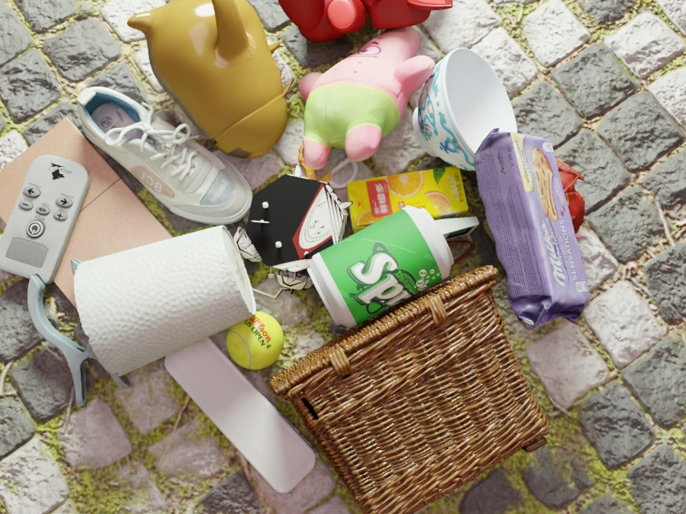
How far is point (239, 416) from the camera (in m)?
0.80
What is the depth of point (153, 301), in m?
0.72
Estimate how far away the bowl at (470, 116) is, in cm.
82.4
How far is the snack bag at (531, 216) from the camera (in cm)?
73.5
